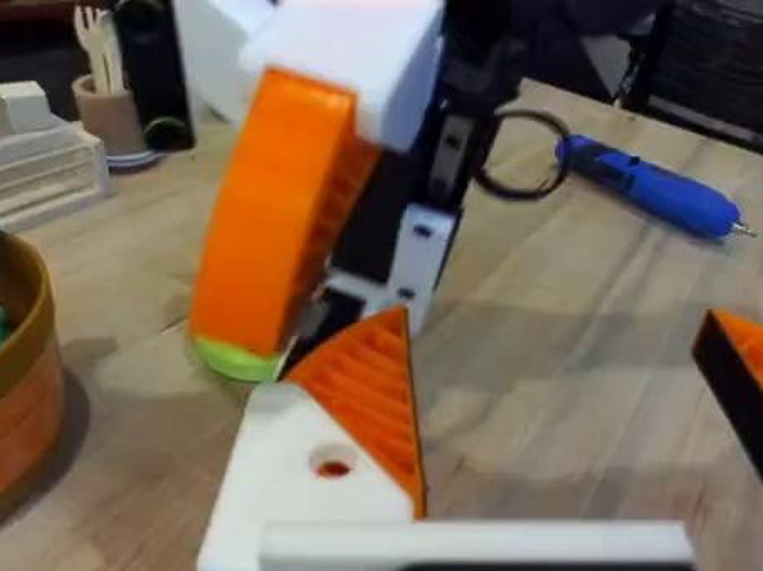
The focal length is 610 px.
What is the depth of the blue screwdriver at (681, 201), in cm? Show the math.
Physical span ≈ 21.9 cm
Opposite edges: (561, 141), (752, 236)
Span in pixels = √((752 - 561)² + (236 - 141)²) = 213 px
Distance from the camera = focal length · physical span / span in pixels = 610 · 21.9 / 213 = 62.7 cm
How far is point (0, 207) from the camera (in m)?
0.460
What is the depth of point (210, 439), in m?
0.341
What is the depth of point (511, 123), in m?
0.788
